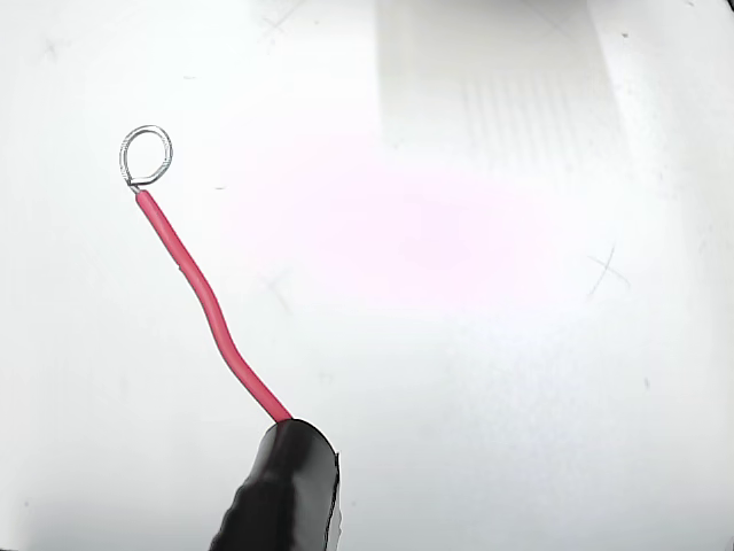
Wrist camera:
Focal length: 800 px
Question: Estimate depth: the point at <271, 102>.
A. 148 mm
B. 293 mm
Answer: B.

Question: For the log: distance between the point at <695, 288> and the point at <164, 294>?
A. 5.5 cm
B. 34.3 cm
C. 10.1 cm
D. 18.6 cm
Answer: D.

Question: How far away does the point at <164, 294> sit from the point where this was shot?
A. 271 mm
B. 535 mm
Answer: A.

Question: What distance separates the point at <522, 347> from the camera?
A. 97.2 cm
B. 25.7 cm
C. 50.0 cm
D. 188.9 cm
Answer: B.

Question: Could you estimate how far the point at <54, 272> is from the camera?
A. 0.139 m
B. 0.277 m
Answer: B.

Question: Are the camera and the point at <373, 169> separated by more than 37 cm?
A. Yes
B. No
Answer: B.

